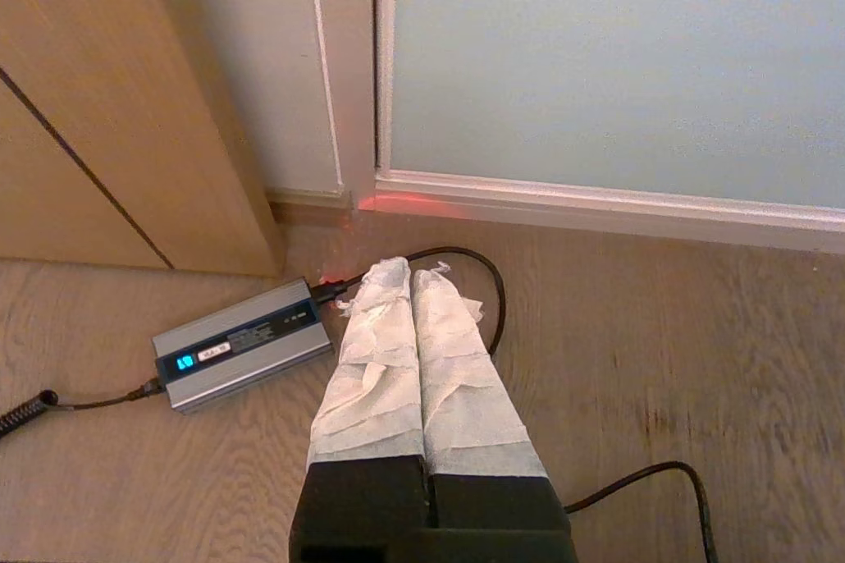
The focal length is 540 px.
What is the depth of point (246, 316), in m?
0.719
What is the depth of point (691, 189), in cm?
72.4
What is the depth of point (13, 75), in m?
0.422
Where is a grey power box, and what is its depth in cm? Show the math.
Location: (227, 350)
Edge pixels: (159, 379), (318, 312)
Size in pixels = sqrt((318 - 159)**2 + (379 - 312)**2) = 173 px
True size ~ 22.3 cm
Distance = focal length * true size / size in pixels = 540 * 22.3 / 173 = 69.6 cm
